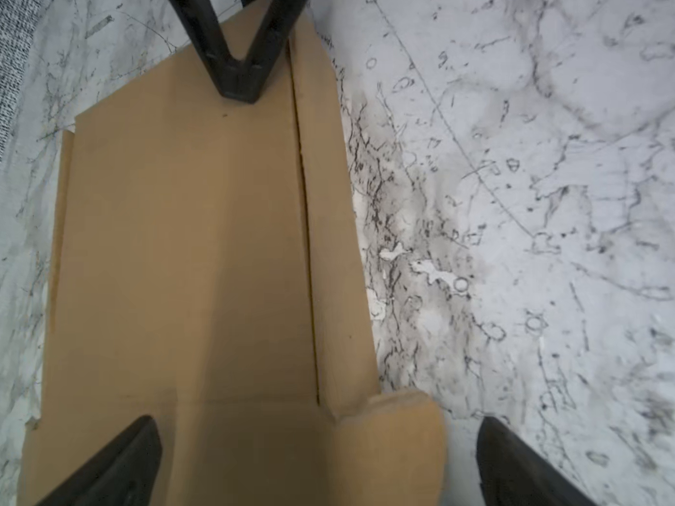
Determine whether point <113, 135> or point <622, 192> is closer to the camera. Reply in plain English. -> When point <113, 135> and point <622, 192> are compared by distance to the camera, the closer is point <622, 192>.
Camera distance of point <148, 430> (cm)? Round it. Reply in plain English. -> In camera coordinates, point <148, 430> has a depth of 9 centimeters.
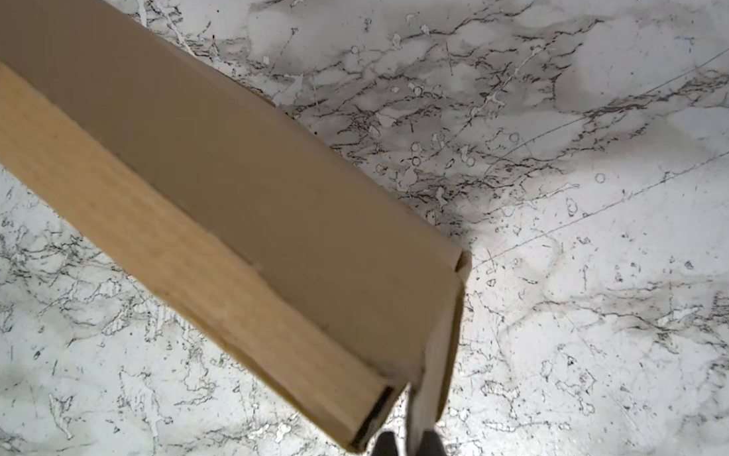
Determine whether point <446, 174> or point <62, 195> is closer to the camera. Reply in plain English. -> When point <446, 174> and point <62, 195> are compared by distance to the camera, the closer is point <62, 195>.
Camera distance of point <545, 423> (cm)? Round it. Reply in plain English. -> In camera coordinates, point <545, 423> has a depth of 25 centimeters.
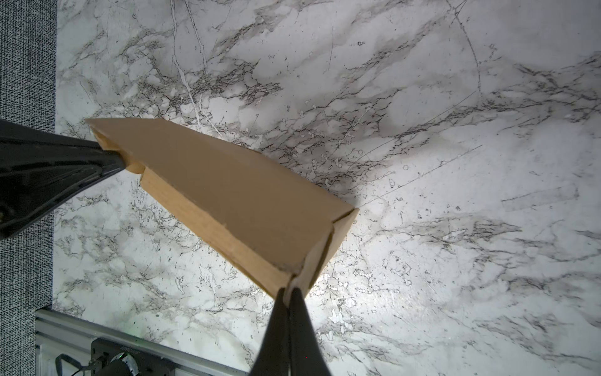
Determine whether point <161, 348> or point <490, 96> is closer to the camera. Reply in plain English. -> When point <161, 348> and point <490, 96> are compared by distance to the camera, the closer is point <490, 96>.
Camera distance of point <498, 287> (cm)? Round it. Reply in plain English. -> In camera coordinates, point <498, 287> has a depth of 22 centimeters.
